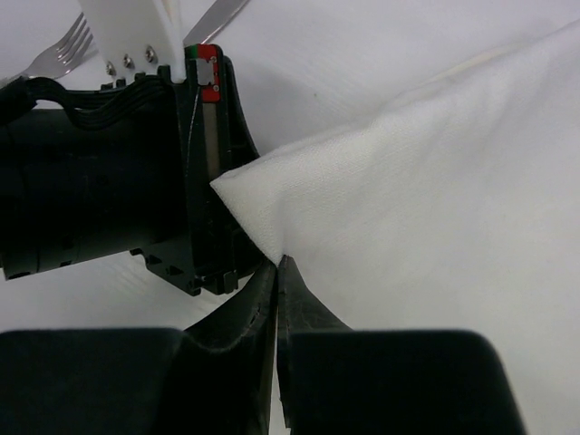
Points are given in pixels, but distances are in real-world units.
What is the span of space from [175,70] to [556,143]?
236mm

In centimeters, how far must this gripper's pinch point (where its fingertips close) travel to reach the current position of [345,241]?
6.1

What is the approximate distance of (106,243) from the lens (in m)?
0.13

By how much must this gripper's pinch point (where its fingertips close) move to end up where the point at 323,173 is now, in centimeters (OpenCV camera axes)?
(1.8, -3.9, 0.2)

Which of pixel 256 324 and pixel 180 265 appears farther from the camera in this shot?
pixel 180 265

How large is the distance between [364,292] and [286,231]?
0.10 meters

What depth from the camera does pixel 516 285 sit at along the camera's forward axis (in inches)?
8.92

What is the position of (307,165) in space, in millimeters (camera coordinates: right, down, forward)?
(7, -23, 149)

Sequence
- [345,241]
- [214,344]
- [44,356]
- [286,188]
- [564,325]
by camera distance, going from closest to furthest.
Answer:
[44,356] < [214,344] < [286,188] < [345,241] < [564,325]

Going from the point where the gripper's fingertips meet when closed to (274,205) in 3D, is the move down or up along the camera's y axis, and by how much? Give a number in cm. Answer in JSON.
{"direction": "up", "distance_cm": 2.5}

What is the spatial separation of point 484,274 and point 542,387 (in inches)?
3.07

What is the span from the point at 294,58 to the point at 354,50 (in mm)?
42

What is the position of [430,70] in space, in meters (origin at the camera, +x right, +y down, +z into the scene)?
(0.093, -0.101, 0.240)

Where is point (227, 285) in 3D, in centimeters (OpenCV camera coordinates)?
(-2.6, 2.6, 14.5)

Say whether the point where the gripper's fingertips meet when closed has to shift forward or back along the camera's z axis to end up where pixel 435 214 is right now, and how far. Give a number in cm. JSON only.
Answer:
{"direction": "forward", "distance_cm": 6.9}

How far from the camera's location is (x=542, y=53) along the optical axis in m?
0.21

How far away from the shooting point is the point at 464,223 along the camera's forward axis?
22.7 cm

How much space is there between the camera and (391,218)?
0.20m

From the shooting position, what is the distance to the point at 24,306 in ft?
0.81

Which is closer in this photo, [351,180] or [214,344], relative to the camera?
[214,344]

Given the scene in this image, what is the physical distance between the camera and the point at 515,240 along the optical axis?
228mm

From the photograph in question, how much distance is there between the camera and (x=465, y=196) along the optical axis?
223 mm

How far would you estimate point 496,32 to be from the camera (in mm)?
238

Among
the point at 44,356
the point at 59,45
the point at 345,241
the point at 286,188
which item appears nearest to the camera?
the point at 44,356

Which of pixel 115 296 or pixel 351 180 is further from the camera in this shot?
pixel 115 296

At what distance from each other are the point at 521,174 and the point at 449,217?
58mm

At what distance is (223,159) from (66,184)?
54 millimetres
